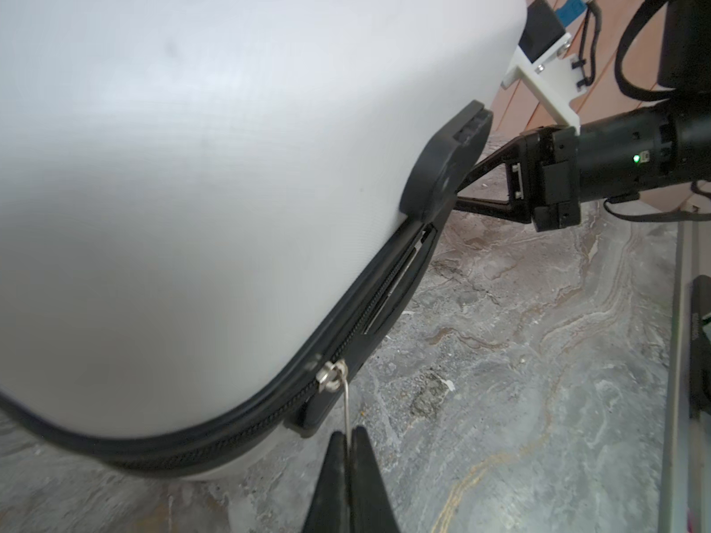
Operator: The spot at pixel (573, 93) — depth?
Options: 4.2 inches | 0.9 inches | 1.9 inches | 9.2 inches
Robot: 9.2 inches
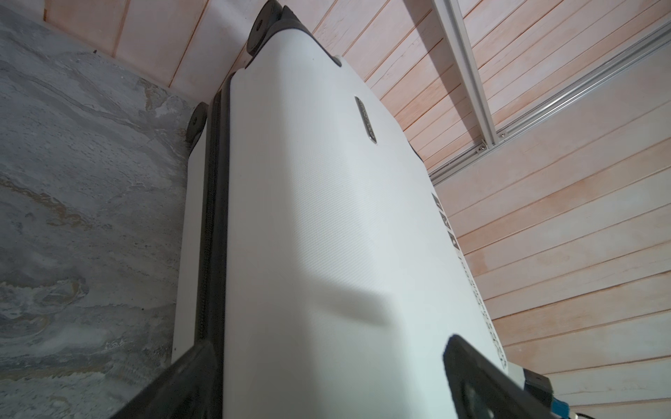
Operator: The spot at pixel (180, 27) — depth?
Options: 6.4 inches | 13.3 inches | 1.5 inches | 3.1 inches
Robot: 13.3 inches
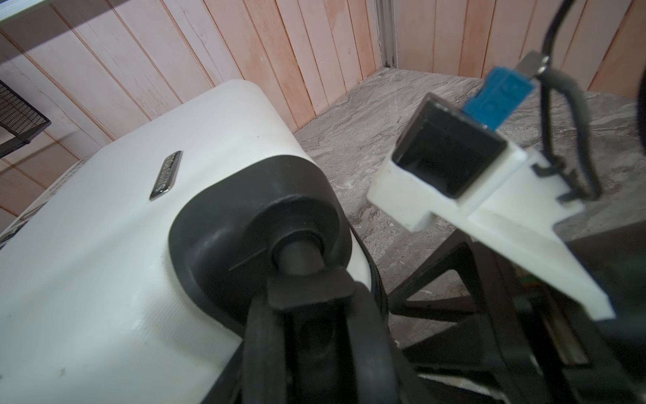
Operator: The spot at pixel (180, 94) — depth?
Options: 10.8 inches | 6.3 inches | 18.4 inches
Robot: 18.4 inches
